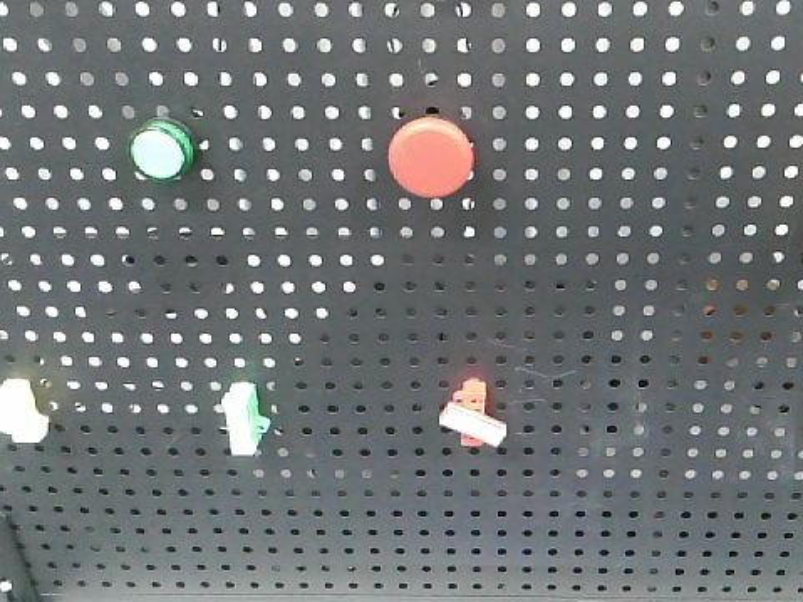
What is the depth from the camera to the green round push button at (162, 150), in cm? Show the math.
Edges: (129, 150), (196, 150)
True size: about 3.2 cm
Size in the image = 196 - 129 = 67 px
Focal length: about 820 px
Distance from the camera = focal length * true size / size in the image = 820 * 3.2 / 67 = 39.2 cm
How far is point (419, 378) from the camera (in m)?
0.46
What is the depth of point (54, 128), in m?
0.39
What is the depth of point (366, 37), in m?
0.37
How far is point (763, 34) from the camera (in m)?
0.37
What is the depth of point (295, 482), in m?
0.49
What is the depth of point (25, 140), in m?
0.40
